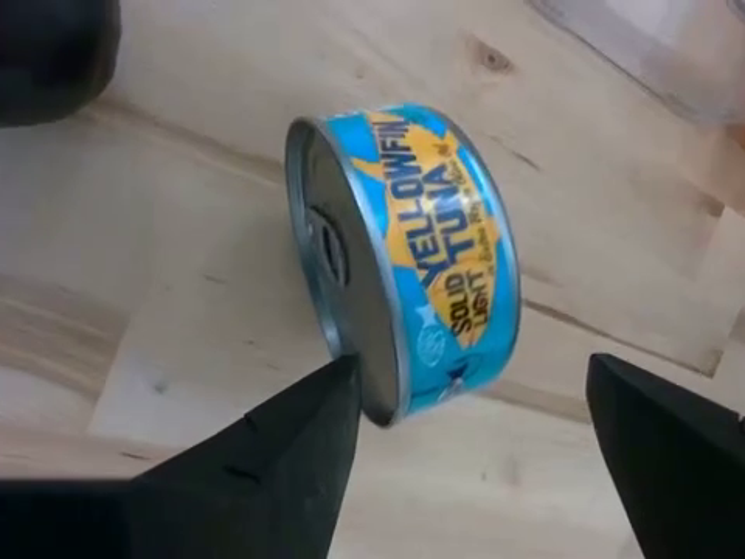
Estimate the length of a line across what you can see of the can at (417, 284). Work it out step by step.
True span ~ 7.2 cm
Edge pixels: (365, 110), (451, 396)
Span in the image = sqrt((451 - 365)**2 + (396 - 110)**2) = 299 px
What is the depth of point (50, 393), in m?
0.15
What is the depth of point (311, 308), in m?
0.18
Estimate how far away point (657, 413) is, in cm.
7.9
